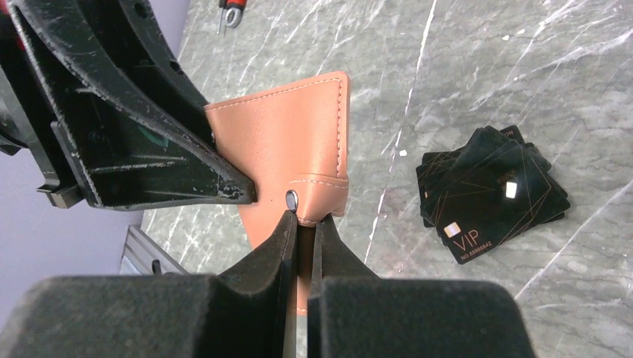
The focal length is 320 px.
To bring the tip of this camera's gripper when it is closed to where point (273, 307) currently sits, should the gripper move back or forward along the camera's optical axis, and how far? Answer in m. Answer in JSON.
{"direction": "back", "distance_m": 0.090}

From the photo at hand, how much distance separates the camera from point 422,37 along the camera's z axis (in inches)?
11.83

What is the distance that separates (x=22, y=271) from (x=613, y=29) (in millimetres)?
831

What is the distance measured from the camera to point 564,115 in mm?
225

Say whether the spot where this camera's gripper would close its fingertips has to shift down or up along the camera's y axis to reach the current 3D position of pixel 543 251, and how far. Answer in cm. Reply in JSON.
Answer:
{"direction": "down", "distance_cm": 3.3}

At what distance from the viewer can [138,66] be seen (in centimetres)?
16.7

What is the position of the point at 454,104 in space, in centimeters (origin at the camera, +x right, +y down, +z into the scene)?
(11.3, -6.2, 27.4)

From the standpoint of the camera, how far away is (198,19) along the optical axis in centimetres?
58.3

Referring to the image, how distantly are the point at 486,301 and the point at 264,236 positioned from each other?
0.146 m

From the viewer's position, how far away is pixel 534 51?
241mm

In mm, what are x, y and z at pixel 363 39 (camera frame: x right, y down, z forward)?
(44, -146, 343)

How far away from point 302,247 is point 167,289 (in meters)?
0.098

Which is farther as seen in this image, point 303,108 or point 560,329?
point 560,329

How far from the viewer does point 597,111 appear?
0.214 meters

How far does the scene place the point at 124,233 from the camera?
2.199 ft

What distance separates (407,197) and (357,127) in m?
0.091

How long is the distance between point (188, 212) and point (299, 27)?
13.26 inches

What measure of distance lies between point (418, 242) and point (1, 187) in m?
0.635

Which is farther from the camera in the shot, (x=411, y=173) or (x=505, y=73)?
(x=411, y=173)

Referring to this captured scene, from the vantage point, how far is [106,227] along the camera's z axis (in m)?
0.640

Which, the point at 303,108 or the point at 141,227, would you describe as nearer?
the point at 303,108

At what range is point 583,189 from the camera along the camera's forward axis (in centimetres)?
21.4

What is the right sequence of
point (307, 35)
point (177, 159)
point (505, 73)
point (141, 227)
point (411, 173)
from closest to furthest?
point (177, 159) < point (505, 73) < point (411, 173) < point (307, 35) < point (141, 227)

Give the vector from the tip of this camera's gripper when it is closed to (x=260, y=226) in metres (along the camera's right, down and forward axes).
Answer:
(-0.026, 0.007, 0.020)

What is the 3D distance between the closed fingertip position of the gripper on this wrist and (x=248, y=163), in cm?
4.5

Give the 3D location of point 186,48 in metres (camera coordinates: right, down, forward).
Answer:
(-0.254, -0.240, 0.600)

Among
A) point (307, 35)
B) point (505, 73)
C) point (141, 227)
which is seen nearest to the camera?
point (505, 73)
